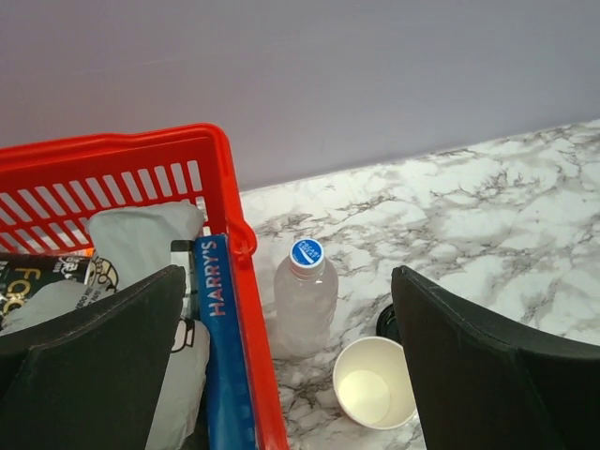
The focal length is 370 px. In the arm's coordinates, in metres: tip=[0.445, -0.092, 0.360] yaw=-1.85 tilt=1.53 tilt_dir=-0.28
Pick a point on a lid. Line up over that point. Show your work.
Lid: pixel (307, 255)
Where the gripper would land: (295, 426)
Gap right in the picture ~ 0.011 m
Gap up in the picture ~ 0.094 m
Picture right, in the arm's axes = (cos(yaw), sin(yaw)) = (cos(-1.85), sin(-1.85)) = (-0.276, -0.961)
Picture up, in the arm's axes = (-sin(yaw), cos(yaw)) = (0.961, -0.276)
Move = gap right * picture right + gap up * picture up = 0.011 * (-0.276, -0.961) + 0.094 * (0.961, -0.276) = (0.087, -0.037) m
Target = tip + move = (0.445, -0.092) + (0.087, -0.037) = (0.532, -0.129) m
Distance to move = sqrt(0.087**2 + (-0.037)**2) = 0.095 m
Already lined up (within 0.02 m)? 0.095 >= 0.02, so no
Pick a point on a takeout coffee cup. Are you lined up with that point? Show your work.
Takeout coffee cup: pixel (371, 380)
Where the gripper would land: (295, 426)
Gap right in the picture ~ 0.093 m
Gap up in the picture ~ 0.050 m
Picture right, in the arm's axes = (cos(yaw), sin(yaw)) = (cos(-1.85), sin(-1.85)) = (-0.276, -0.961)
Picture up, in the arm's axes = (-sin(yaw), cos(yaw)) = (0.961, -0.276)
Move = gap right * picture right + gap up * picture up = 0.093 * (-0.276, -0.961) + 0.050 * (0.961, -0.276) = (0.022, -0.103) m
Target = tip + move = (0.445, -0.092) + (0.022, -0.103) = (0.467, -0.195) m
Distance to move = sqrt(0.022**2 + (-0.103)**2) = 0.105 m
Lined up (within 0.02 m)? 0.105 >= 0.02, so no
